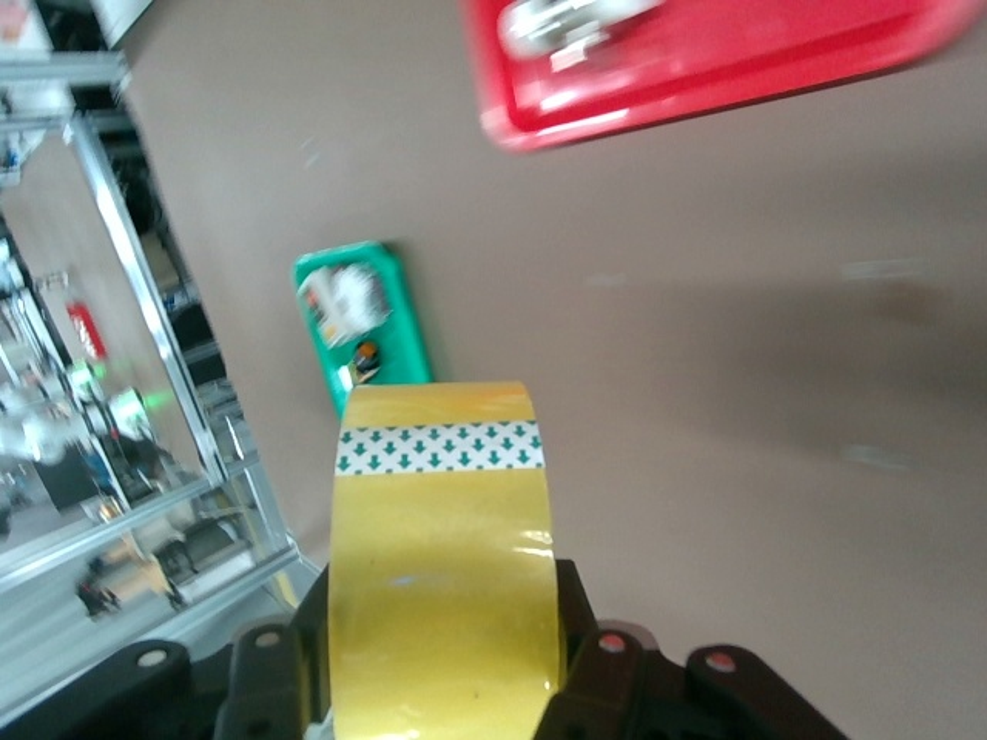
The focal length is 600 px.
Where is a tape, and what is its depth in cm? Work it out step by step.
Position in the image: (443, 600)
Endpoints: (330, 561), (552, 561)
Apparent span = 552 - 330 = 222 px
Actual span ≈ 4.6 cm
Distance = focal length · actual span / apparent span = 600 · 4.6 / 222 = 12.4 cm
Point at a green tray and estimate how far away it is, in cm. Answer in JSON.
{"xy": [398, 338], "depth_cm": 78.8}
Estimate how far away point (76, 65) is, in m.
1.144
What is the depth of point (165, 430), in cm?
231.0
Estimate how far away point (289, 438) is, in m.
1.286
